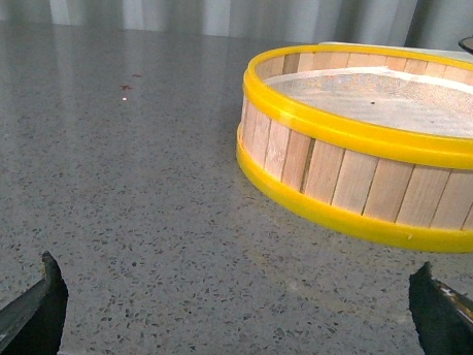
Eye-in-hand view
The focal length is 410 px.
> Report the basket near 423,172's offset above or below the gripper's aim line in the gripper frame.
2 centimeters down
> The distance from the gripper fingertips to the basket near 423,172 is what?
About 15 centimeters
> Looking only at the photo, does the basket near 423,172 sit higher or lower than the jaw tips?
Higher
